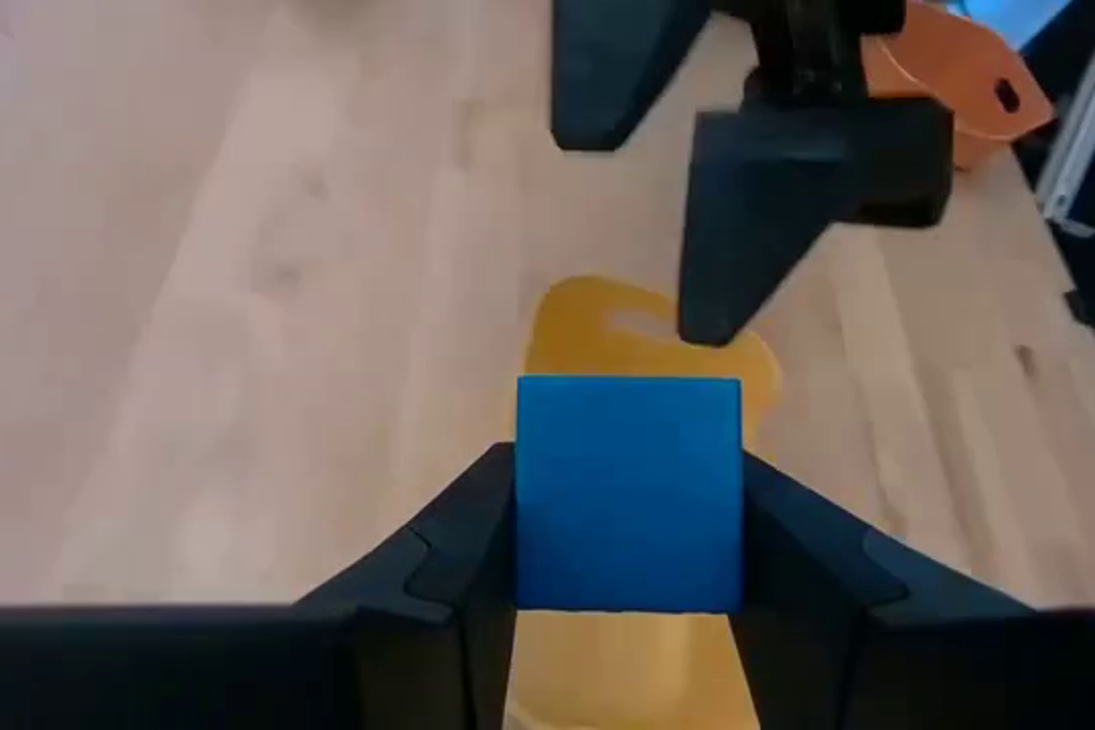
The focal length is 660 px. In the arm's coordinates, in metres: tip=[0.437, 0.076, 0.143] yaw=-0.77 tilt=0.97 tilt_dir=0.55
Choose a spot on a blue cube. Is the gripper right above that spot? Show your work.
Blue cube: at (627, 493)
Going straight down, the gripper lands at: (615, 486)
Error right in the picture ≈ -0.009 m
Error up in the picture ≈ -0.011 m
Picture right, in the arm's axes = (cos(yaw), sin(yaw)) = (cos(-0.77), sin(-0.77)) = (0.718, -0.696)
Picture up, in the arm's axes = (-sin(yaw), cos(yaw)) = (0.696, 0.718)
Move = error right × picture right + error up × picture up = -0.009 × (0.718, -0.696) + (-0.011) × (0.696, 0.718) = (-0.014, -0.002) m
New position = tip + move = (0.437, 0.076) + (-0.014, -0.002) = (0.423, 0.074) m
Distance to move = √((-0.014)² + (-0.002)²) = 0.014 m
Lined up (within 0.02 m)? 0.014 < 0.02, so yes
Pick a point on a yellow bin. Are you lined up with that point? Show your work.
Yellow bin: at (647, 341)
Going straight down, the gripper lands at: (615, 486)
Error right in the picture ≈ 0.065 m
Error up in the picture ≈ 0.115 m
Picture right, in the arm's axes = (cos(yaw), sin(yaw)) = (cos(-0.77), sin(-0.77)) = (0.718, -0.696)
Picture up, in the arm's axes = (-sin(yaw), cos(yaw)) = (0.696, 0.718)
Move = error right × picture right + error up × picture up = 0.065 × (0.718, -0.696) + 0.115 × (0.696, 0.718) = (0.127, 0.037) m
New position = tip + move = (0.437, 0.076) + (0.127, 0.037) = (0.564, 0.113) m
Distance to move = √(0.127² + 0.037²) = 0.132 m
Lined up (within 0.02 m)? 0.132 ≥ 0.02, so no
